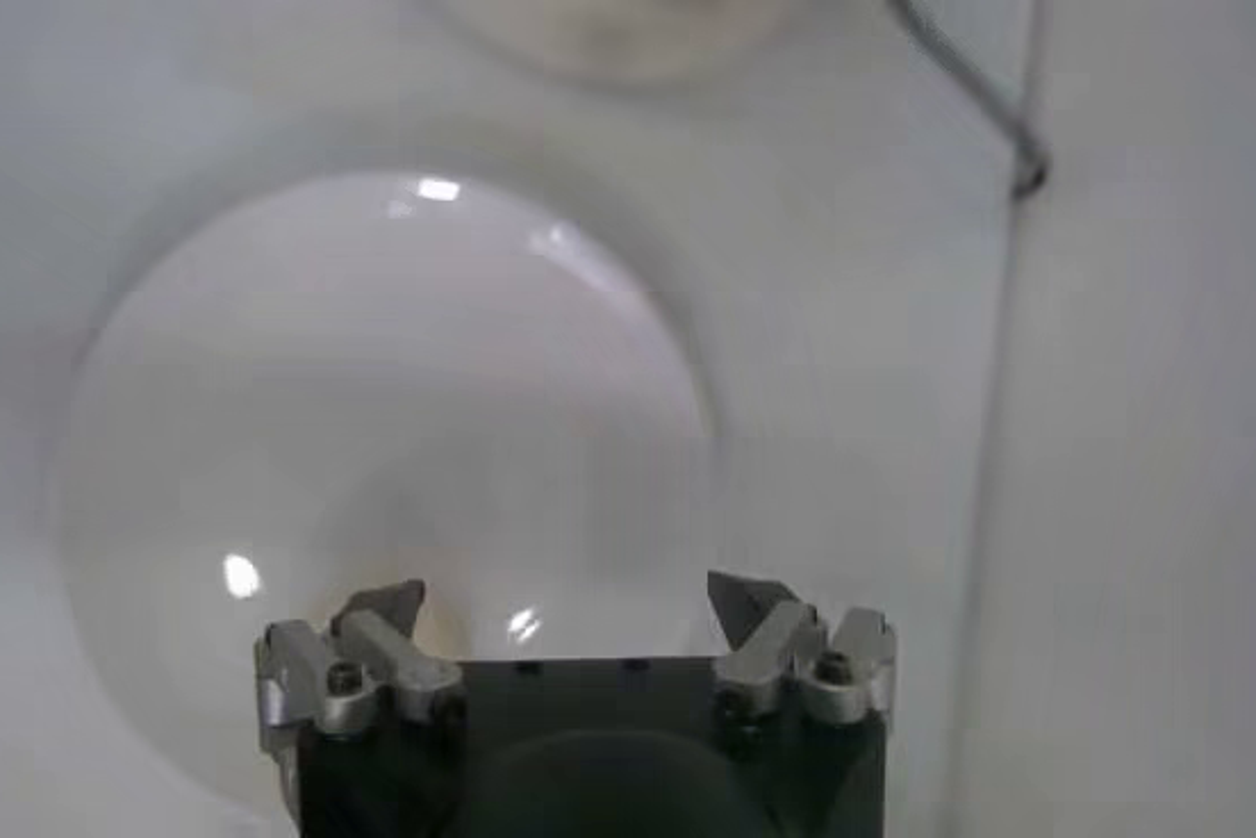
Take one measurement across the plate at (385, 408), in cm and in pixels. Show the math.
Real size ~ 30.9 cm
Opposite edges: (65, 575), (680, 353)
Size in the image = sqrt((680 - 65)**2 + (575 - 353)**2) = 654 px
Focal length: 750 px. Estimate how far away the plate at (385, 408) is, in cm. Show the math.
Depth = focal length * real size / size in the image = 750 * 30.9 / 654 = 35.4 cm
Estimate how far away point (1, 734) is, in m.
0.341
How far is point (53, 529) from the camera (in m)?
0.330
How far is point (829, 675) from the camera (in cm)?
15.9
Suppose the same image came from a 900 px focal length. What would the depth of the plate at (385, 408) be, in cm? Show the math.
Depth = focal length * real size / size in the image = 900 * 30.9 / 654 = 42.5 cm
